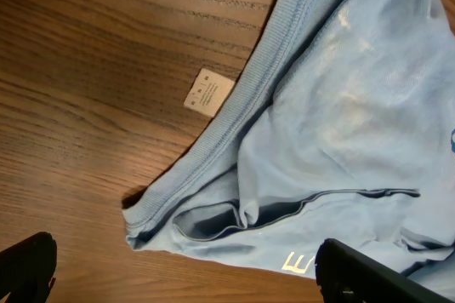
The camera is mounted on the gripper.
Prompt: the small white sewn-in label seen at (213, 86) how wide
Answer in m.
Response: Around 0.022 metres.

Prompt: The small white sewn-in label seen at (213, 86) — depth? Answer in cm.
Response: Around 16.8 centimetres.

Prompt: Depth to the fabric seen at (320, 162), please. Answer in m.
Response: Around 0.198 metres.

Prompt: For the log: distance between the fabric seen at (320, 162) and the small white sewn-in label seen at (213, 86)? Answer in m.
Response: Around 0.098 metres.

